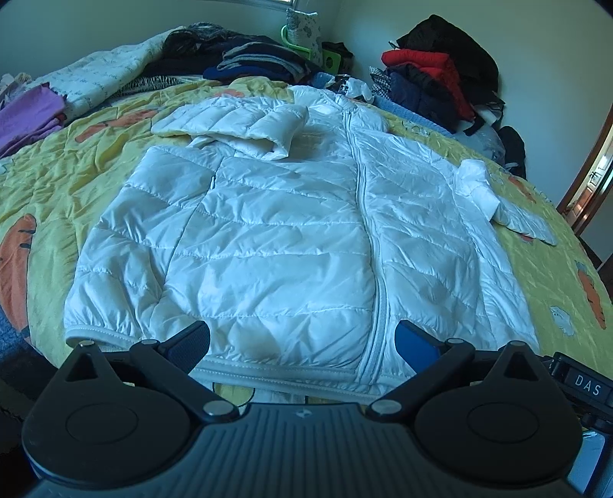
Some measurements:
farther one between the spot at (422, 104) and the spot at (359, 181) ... The spot at (422, 104).
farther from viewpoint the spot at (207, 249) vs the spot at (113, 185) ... The spot at (113, 185).
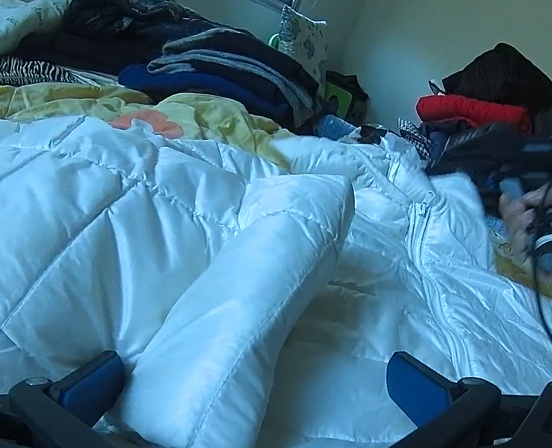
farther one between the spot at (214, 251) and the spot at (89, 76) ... The spot at (89, 76).
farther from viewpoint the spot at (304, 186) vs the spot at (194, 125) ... The spot at (194, 125).
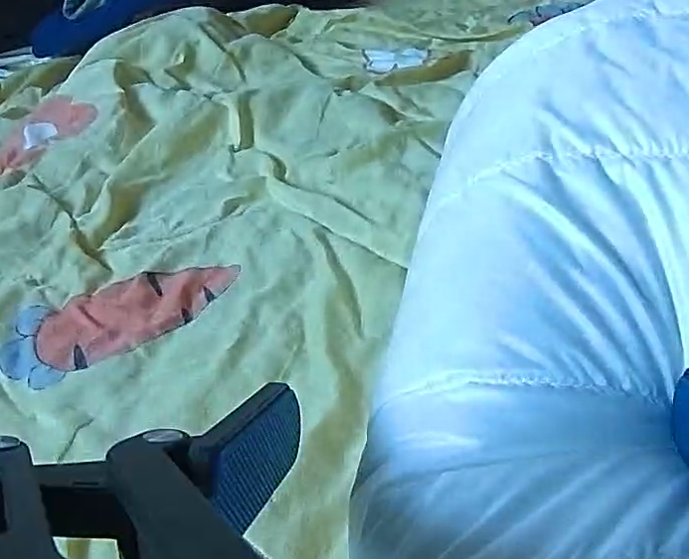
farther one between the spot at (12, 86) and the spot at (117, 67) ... The spot at (12, 86).
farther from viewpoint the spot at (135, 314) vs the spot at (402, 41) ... The spot at (402, 41).
